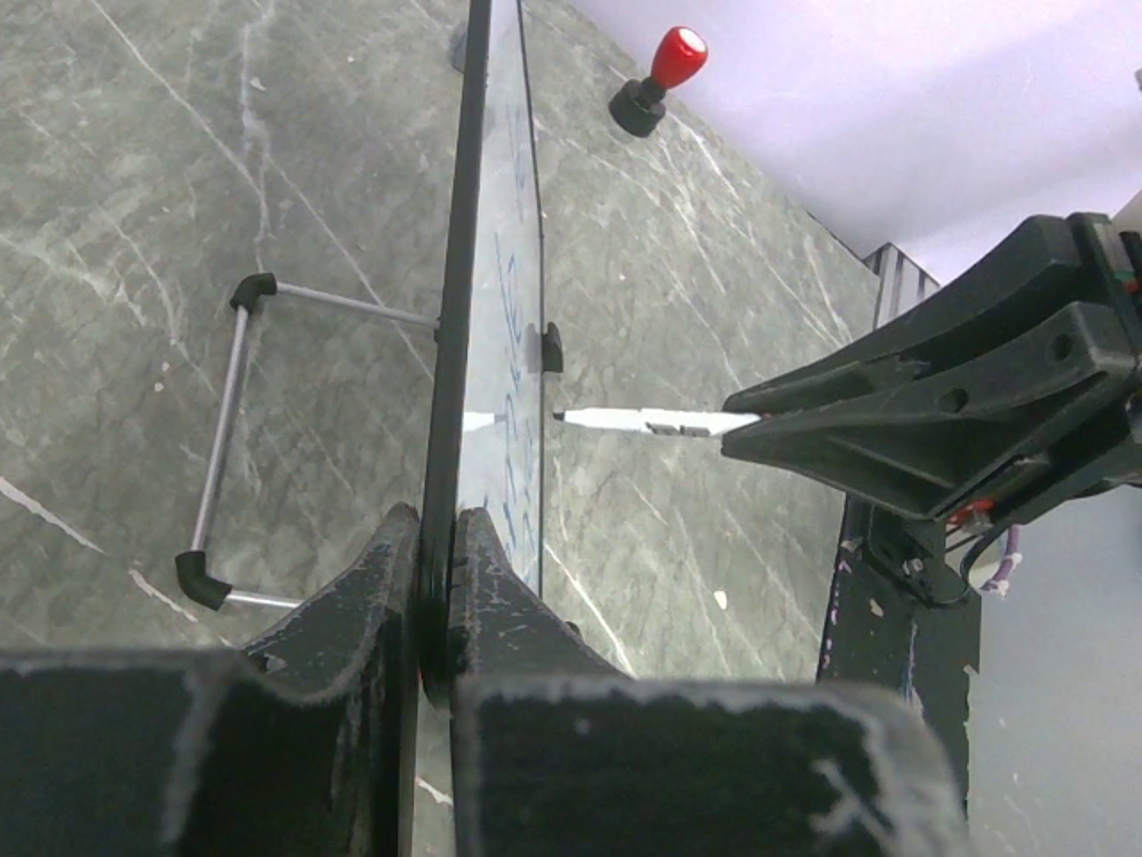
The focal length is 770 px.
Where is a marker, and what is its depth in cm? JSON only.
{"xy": [643, 420], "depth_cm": 29.7}
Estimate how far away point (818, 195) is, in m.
0.735
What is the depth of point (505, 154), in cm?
22.5
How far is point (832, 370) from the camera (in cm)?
27.6
